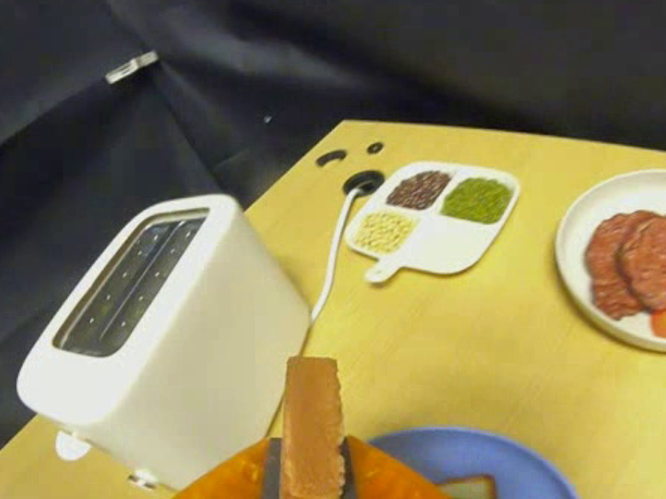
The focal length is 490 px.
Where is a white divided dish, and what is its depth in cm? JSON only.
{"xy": [435, 218], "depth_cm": 47.5}
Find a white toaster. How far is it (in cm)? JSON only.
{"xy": [161, 337], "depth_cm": 28.0}
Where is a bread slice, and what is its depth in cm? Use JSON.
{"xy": [468, 490], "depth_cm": 25.8}
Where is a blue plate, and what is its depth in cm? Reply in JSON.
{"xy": [536, 480], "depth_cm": 24.6}
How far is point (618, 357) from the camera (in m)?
0.306
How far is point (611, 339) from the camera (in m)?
0.320
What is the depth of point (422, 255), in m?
0.446
